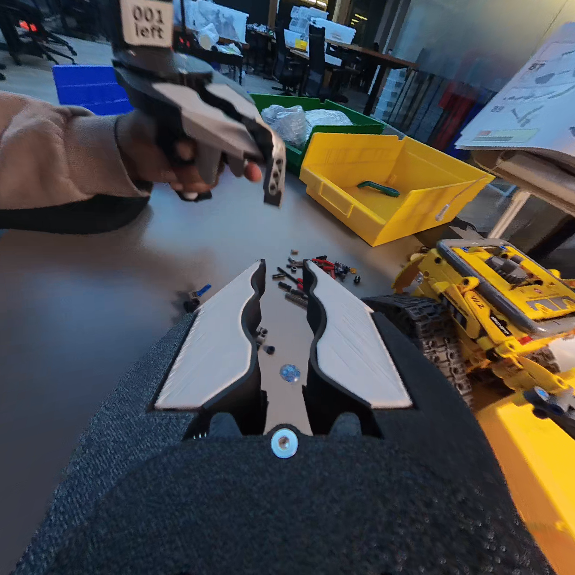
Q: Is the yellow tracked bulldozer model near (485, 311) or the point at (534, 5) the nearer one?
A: Pretty sure it's the yellow tracked bulldozer model near (485, 311).
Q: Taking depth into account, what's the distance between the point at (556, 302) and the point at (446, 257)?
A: About 7.5 cm.
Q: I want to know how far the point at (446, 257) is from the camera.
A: Somewhere near 19.3 cm.
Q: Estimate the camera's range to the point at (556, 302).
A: About 16.9 cm.
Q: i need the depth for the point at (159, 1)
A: Around 18.4 cm.
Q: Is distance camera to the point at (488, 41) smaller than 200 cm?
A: No.
